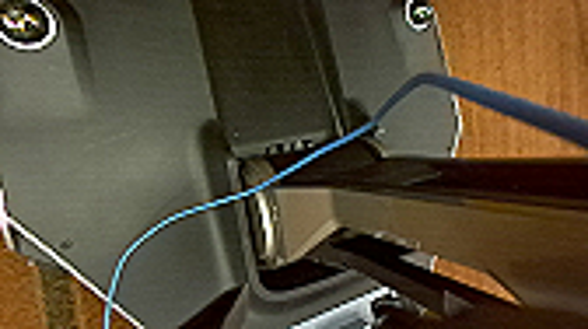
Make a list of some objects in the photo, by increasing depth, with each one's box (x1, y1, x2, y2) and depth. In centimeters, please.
- blue cable: [102, 74, 588, 329]; 9.0 cm
- gray plastic base: [0, 0, 455, 329]; 34.8 cm

